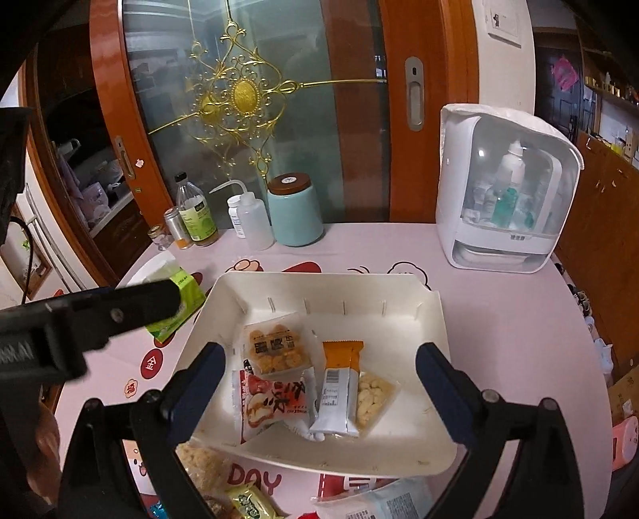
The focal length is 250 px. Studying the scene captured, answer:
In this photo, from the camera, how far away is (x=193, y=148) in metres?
0.506

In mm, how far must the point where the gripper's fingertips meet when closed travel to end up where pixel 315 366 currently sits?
189

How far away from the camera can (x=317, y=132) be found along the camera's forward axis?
469 mm

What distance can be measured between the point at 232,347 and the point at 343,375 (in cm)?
19.1

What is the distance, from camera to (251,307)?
0.406 meters

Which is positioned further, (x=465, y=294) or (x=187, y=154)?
(x=187, y=154)

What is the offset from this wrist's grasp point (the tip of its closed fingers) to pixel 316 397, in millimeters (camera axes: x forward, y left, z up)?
(129, 5, -106)

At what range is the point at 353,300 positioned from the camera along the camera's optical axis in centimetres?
35.7

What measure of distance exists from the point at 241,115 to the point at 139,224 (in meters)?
1.322

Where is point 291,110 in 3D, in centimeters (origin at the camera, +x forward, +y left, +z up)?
(43.2, 6.1, 34.9)

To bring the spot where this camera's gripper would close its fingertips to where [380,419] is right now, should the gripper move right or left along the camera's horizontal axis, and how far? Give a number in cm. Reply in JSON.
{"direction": "right", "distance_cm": 7.4}

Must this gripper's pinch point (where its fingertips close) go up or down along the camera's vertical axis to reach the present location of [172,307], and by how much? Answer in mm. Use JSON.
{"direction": "up", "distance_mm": 22}

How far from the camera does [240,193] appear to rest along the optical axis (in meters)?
0.594

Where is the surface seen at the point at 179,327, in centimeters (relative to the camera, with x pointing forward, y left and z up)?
(40.4, 26.8, -10.0)

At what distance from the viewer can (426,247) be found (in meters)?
0.477

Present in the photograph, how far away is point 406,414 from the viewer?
259mm

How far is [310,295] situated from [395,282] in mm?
126

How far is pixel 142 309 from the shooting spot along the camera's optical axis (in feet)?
0.264

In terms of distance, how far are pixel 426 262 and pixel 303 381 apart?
0.328 m

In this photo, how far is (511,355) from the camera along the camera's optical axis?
279 millimetres

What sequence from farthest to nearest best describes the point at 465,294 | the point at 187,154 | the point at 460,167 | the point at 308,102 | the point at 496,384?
the point at 187,154 > the point at 308,102 > the point at 465,294 > the point at 460,167 > the point at 496,384

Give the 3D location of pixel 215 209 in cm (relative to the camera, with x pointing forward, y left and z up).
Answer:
(62.2, 29.3, 18.2)

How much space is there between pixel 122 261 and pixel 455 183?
1.625 metres

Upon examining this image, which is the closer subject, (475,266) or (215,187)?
(475,266)

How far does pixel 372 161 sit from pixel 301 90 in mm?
223

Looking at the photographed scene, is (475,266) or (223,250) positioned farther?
(223,250)

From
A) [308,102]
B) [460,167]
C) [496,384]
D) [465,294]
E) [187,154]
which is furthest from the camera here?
[187,154]
